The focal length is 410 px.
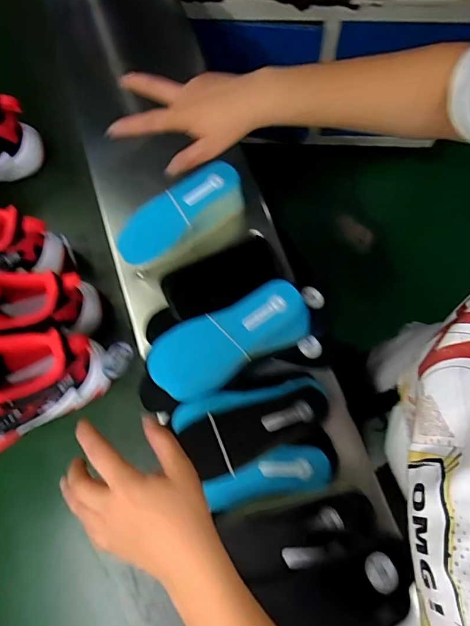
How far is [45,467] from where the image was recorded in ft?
1.841

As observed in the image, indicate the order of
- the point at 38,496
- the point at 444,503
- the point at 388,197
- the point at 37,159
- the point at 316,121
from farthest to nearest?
the point at 388,197 → the point at 37,159 → the point at 38,496 → the point at 316,121 → the point at 444,503

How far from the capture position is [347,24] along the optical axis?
3.136 ft

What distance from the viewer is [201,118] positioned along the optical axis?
394 mm

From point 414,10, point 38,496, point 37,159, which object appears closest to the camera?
point 38,496

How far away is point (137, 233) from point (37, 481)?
14.11 inches

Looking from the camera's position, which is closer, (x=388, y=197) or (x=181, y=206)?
(x=181, y=206)

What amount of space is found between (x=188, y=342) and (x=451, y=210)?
107.8 cm

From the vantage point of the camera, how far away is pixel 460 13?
3.024ft

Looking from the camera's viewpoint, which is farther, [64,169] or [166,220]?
[64,169]

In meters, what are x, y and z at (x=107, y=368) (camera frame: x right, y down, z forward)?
(-0.170, 0.076, 0.552)

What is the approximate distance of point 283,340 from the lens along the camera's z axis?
20.64 inches

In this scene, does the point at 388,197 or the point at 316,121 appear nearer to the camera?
the point at 316,121

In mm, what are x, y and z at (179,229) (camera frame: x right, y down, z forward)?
(-73, -110, 548)

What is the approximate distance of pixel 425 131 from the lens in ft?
1.193

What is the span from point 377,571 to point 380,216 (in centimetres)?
116.3

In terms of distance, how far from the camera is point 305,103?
37.0 centimetres

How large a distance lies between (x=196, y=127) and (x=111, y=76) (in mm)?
811

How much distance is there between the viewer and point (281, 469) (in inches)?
18.93

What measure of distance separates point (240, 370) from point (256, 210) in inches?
9.72

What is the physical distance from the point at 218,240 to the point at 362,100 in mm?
308

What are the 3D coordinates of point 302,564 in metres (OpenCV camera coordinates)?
(0.064, 0.239, 0.378)

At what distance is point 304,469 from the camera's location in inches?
18.86
